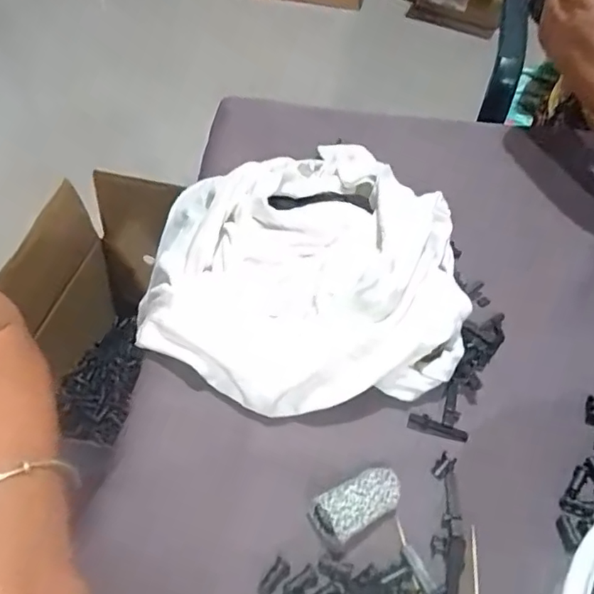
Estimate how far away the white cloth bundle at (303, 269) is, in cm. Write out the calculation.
Opposite edges: (139, 305), (472, 305)
Actual size ≈ 22.0 cm
Size in the image = 472 - 139 = 333 px
Focal length ≈ 560 px
Distance = focal length · actual size / size in the image = 560 · 22.0 / 333 = 37.0 cm
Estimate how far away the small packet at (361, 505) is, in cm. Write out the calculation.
Opposite edges: (316, 526), (399, 482)
Actual size ≈ 4.9 cm
Size in the image = √((399 - 316)² + (526 - 482)²) = 94 px
Distance = focal length · actual size / size in the image = 560 · 4.9 / 94 = 29.2 cm
